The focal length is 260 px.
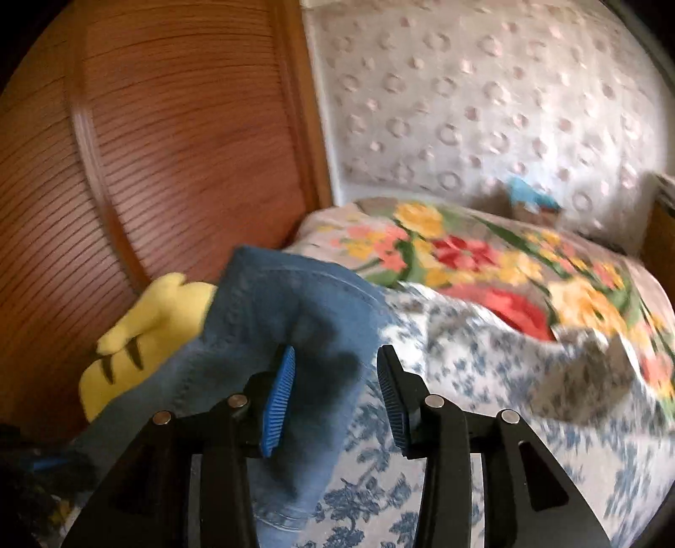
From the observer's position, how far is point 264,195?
77.6 centimetres

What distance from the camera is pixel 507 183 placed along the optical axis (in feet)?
4.135

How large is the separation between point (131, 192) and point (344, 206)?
2.398 feet

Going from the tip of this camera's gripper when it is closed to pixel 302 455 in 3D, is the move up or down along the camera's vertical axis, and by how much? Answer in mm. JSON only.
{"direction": "down", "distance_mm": 44}

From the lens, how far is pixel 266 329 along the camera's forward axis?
0.530 ft

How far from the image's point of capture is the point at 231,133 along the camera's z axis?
599mm

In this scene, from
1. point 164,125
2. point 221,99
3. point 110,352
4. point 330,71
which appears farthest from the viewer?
point 330,71

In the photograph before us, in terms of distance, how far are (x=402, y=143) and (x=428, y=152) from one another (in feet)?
0.595

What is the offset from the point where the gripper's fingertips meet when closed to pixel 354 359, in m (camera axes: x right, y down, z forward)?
(0.011, 0.002, 0.015)

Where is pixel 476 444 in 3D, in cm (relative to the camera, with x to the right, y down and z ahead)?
(4.5, 4.8, 6.4)

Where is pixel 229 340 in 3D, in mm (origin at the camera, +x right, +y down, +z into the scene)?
(-70, 33, 166)

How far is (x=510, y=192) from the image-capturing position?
124.7 cm

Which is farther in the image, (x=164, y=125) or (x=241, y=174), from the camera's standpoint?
(x=241, y=174)

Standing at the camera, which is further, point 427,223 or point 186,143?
point 427,223

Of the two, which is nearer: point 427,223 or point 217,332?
point 217,332

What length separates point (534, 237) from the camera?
29.11 inches

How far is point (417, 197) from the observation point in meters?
1.645

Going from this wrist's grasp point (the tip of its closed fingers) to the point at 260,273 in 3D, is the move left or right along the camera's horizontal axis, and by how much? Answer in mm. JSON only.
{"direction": "left", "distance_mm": 51}

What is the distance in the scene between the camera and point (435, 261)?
28.05 inches

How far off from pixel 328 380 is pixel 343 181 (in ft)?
6.399

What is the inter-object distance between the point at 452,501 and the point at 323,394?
0.323 feet

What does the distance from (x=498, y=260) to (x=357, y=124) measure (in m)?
1.377

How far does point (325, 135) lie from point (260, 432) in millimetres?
1987

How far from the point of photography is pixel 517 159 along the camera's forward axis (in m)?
1.136

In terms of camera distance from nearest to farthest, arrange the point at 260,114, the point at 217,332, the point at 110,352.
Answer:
the point at 217,332, the point at 110,352, the point at 260,114

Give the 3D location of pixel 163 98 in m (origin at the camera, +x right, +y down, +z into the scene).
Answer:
(-0.393, -0.448, 0.392)

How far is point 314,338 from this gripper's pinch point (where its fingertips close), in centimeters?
2.5
